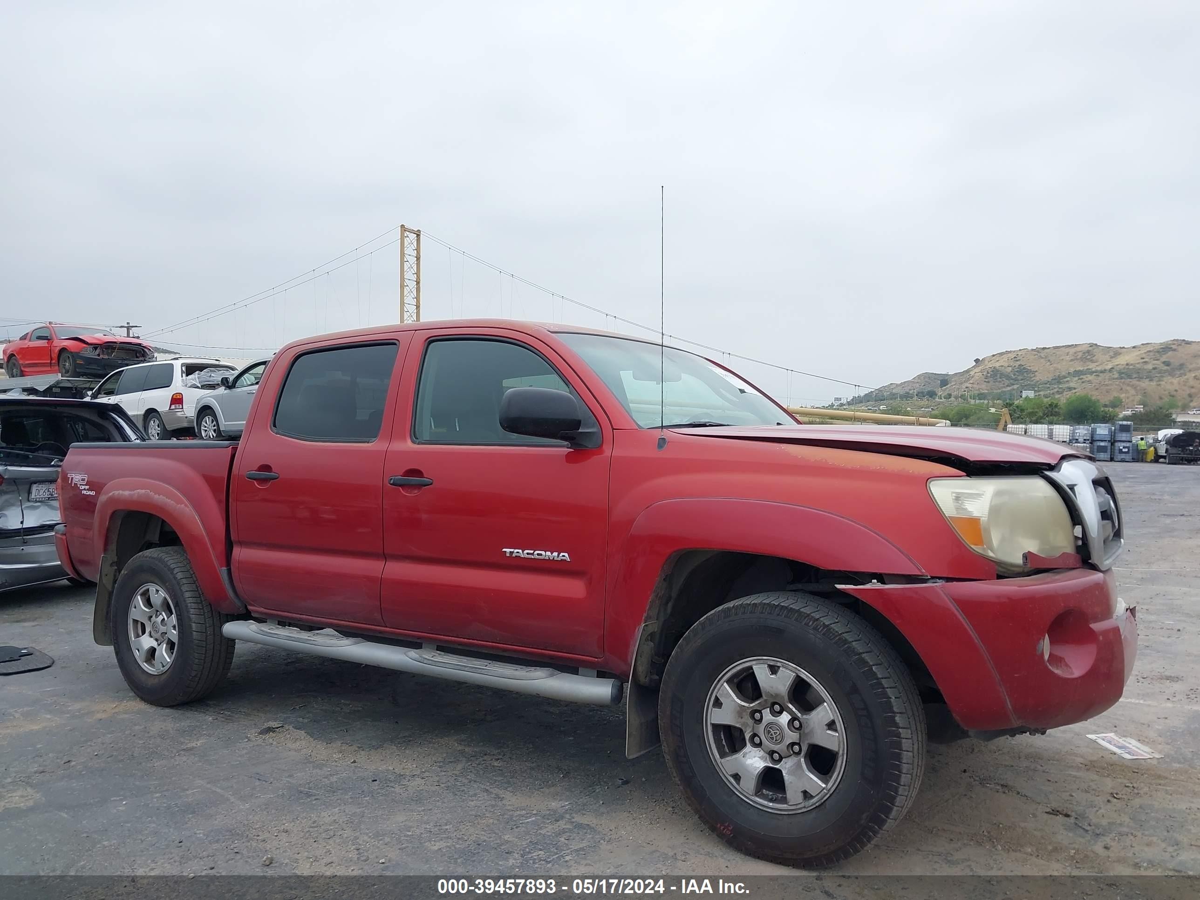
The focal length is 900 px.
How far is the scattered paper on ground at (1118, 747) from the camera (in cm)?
399.3
